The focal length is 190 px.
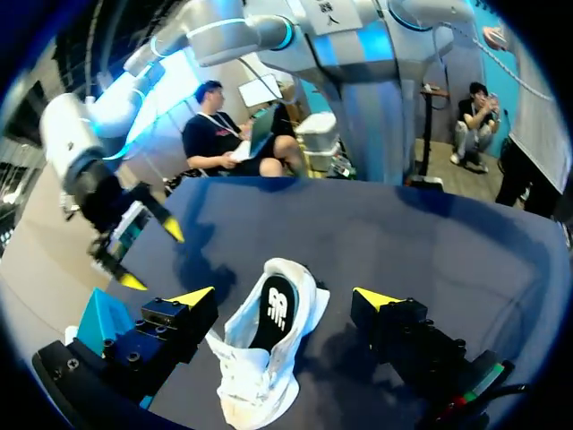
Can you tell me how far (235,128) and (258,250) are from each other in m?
1.273

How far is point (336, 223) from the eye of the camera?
1.278ft

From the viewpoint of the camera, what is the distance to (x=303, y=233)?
0.404 metres

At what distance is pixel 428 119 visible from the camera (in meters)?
0.744

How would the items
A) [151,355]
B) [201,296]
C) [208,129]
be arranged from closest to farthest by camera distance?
[151,355] → [201,296] → [208,129]

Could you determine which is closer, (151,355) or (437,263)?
(151,355)

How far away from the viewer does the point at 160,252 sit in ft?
1.838

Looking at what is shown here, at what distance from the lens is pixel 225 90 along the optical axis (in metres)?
2.031

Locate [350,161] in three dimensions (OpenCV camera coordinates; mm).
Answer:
(307, -269, 821)

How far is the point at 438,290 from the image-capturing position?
21.9 centimetres

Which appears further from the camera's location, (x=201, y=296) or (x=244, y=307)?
(x=244, y=307)

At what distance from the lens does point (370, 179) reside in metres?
0.743

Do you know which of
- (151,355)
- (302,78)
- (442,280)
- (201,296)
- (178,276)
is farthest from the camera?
(302,78)

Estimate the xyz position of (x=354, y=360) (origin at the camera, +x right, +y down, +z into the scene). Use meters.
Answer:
(0.102, 0.208, 0.208)

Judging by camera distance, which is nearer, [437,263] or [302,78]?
[437,263]

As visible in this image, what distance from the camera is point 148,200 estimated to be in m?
0.218

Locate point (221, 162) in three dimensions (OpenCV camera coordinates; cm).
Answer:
(-38.9, -34.9, 108.5)

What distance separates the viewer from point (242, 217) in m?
0.514

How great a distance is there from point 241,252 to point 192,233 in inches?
9.16

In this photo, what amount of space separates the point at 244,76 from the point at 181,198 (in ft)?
8.046

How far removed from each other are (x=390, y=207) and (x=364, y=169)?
0.425 metres

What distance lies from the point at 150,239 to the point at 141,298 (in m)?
0.289

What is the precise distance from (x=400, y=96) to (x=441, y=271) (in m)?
0.565
